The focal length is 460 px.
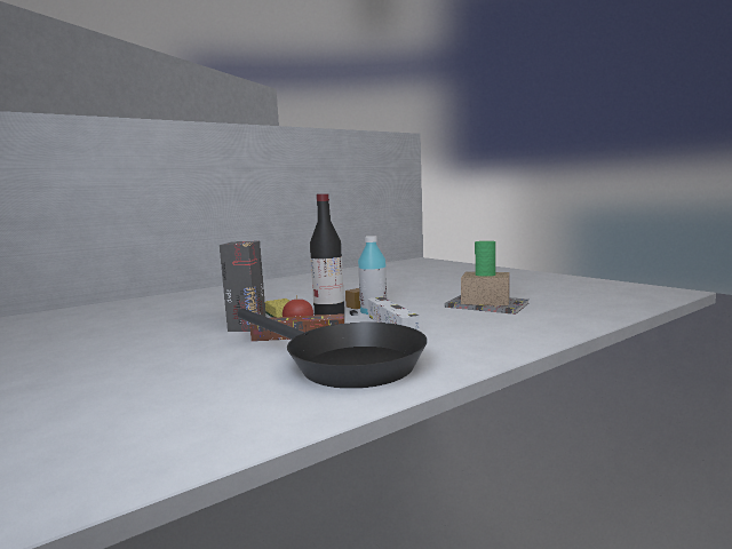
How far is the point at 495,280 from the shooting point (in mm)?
1120

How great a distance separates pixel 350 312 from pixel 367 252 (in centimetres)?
15.6

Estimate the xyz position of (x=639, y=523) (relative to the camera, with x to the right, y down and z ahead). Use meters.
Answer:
(0.828, 0.752, 1.384)

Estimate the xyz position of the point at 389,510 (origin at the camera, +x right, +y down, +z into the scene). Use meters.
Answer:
(0.076, 0.768, 1.490)

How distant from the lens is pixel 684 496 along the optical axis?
149.1 cm

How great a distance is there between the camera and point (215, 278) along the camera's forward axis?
1.630 meters

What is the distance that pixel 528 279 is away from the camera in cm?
149.9

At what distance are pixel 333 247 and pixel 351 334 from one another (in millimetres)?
264

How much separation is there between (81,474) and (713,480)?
189.9 centimetres

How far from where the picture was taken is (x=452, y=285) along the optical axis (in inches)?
57.56

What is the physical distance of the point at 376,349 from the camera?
865mm

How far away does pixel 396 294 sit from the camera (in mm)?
1363

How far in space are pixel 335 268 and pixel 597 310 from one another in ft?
2.060

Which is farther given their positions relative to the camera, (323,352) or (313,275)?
(313,275)

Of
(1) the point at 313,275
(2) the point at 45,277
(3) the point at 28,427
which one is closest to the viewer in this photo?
(3) the point at 28,427

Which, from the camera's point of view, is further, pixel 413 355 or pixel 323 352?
pixel 323 352

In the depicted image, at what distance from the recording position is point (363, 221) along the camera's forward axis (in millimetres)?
1957
